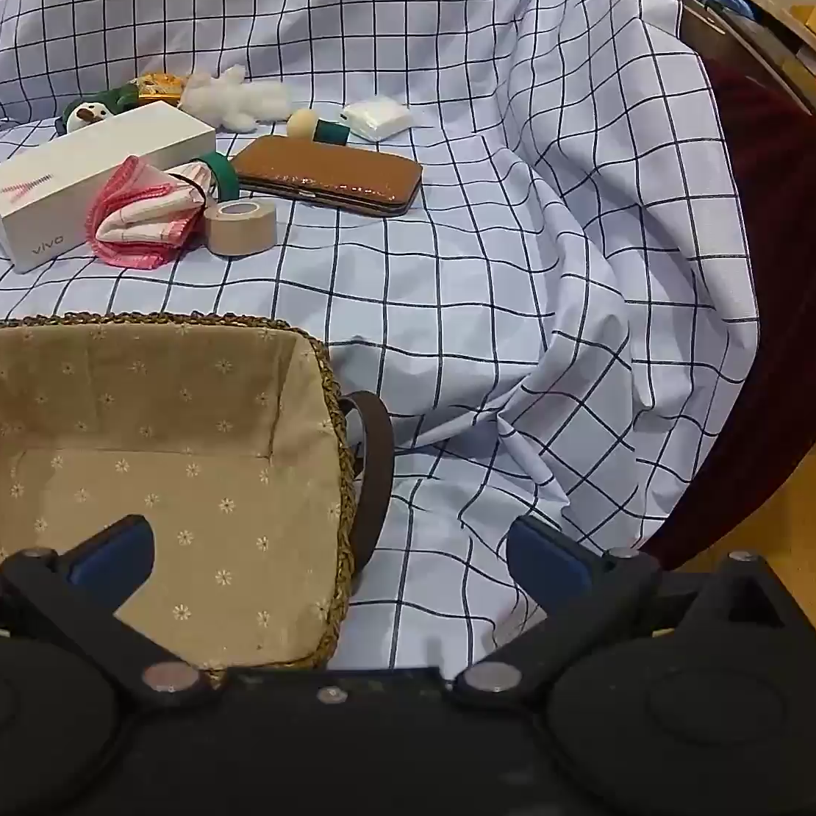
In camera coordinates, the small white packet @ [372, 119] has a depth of 483 mm.
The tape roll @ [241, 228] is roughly 45 mm across.
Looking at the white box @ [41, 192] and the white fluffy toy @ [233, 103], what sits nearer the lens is the white box.
